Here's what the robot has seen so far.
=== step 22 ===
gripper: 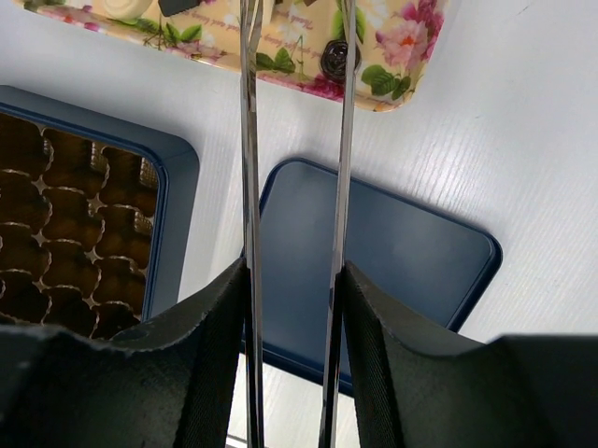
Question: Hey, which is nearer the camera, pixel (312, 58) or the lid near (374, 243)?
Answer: Pixel (312, 58)

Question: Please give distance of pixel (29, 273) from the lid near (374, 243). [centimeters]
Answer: 27.9 centimetres

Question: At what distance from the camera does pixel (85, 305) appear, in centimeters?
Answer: 32.5 centimetres

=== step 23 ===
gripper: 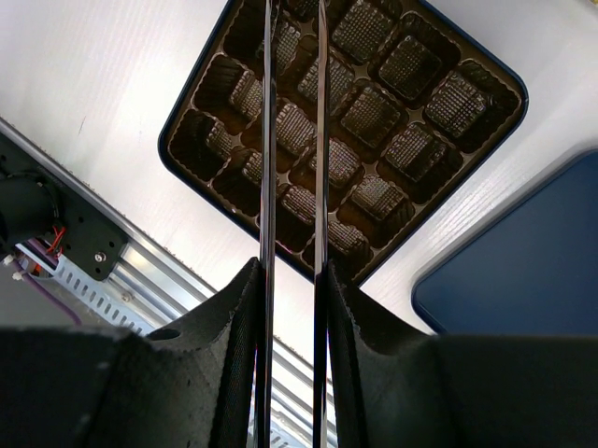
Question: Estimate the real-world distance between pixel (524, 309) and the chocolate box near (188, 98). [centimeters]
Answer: 30.6 centimetres

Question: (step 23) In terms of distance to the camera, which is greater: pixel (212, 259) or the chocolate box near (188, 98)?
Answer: Pixel (212, 259)

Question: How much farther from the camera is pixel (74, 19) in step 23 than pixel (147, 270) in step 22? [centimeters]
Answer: 4.0 centimetres

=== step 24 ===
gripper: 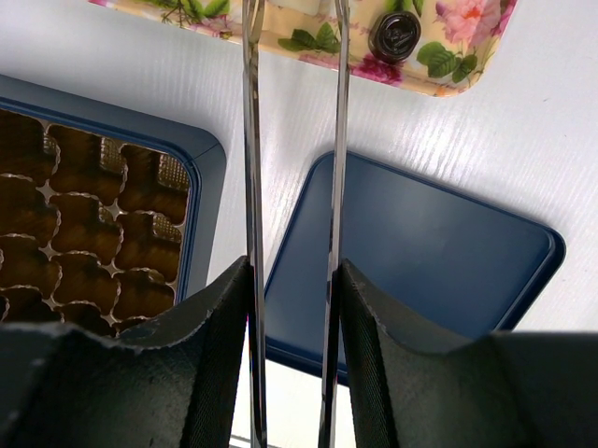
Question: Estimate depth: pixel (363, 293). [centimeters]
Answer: 10.4 centimetres

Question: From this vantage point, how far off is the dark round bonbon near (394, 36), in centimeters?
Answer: 20.1 centimetres

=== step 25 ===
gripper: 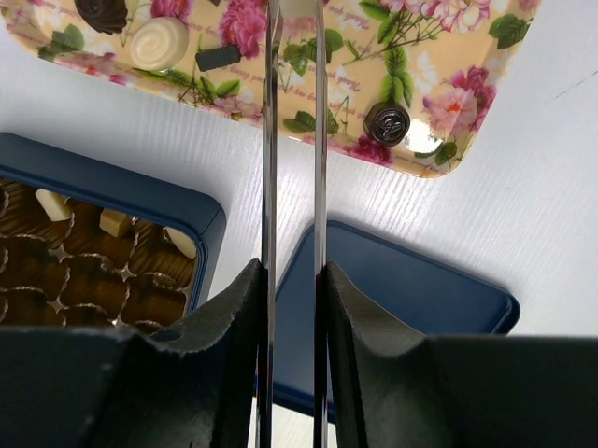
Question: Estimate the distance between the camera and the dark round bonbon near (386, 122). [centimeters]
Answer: 22.7 centimetres

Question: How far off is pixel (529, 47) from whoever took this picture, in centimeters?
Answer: 22.0 centimetres

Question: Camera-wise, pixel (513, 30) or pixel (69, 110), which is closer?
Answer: Pixel (513, 30)

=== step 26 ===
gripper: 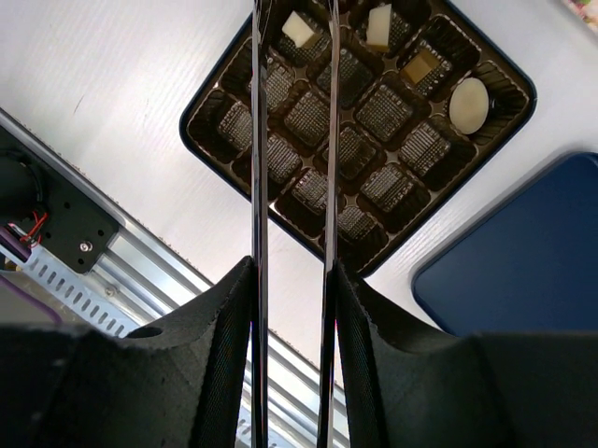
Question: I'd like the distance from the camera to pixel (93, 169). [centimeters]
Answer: 33.7 centimetres

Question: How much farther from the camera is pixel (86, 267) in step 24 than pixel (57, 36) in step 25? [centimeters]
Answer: 5.1 centimetres

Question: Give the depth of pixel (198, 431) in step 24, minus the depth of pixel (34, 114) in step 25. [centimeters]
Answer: -17.3 centimetres

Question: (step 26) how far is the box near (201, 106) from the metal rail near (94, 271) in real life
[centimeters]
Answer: 21.7 centimetres

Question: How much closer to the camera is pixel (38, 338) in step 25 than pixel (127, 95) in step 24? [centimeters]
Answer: 20.9 centimetres

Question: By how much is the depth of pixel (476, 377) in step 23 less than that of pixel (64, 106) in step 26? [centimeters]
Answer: 29.3 centimetres

